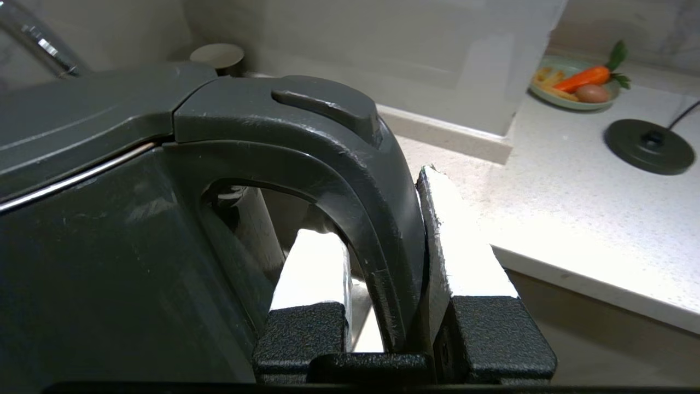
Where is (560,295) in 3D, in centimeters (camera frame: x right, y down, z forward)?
(31.4, 13.5, 51.9)

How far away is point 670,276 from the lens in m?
0.467

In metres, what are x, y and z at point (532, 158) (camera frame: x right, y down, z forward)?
(0.322, -0.078, 0.615)

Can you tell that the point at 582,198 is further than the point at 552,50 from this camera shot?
No

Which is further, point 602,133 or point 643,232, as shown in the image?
point 602,133

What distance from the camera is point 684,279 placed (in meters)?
0.464

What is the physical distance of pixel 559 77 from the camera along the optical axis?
0.770m

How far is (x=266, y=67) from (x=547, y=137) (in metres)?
0.541

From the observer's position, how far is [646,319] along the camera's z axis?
19.22 inches

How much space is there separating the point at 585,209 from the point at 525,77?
0.223 metres

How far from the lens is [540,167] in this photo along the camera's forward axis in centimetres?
60.1

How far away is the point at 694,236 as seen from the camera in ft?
1.686

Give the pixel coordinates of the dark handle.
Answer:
[350, 180]

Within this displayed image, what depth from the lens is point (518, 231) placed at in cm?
50.9

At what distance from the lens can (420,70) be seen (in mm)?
552

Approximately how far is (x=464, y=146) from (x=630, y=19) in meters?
0.505

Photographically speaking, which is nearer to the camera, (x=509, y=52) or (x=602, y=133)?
(x=509, y=52)

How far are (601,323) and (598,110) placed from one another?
435 millimetres
